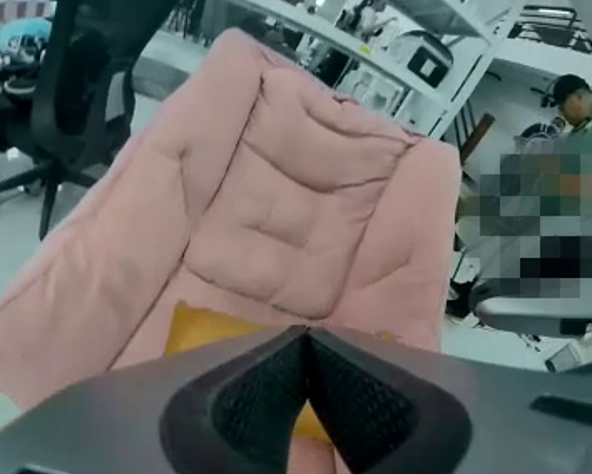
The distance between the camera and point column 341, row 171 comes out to 53.8 centimeters.
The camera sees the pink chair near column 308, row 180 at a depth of 55.5 centimeters.
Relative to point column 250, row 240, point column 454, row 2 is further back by 14.5 centimeters.
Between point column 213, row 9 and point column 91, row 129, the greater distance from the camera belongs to point column 213, row 9.
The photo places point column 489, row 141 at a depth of 360.9 centimeters.
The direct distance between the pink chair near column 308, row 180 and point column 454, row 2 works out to 109.2 centimeters.
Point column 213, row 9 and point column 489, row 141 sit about 467.1 centimeters from each other.
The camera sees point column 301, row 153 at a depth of 52.4 centimeters.
